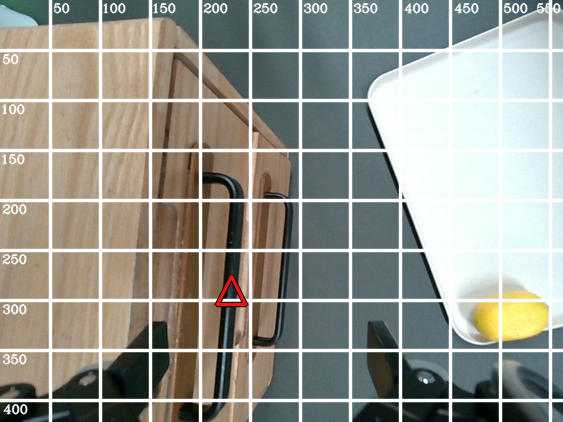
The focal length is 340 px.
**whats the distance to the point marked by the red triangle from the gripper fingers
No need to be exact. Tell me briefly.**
Close to 76 mm.

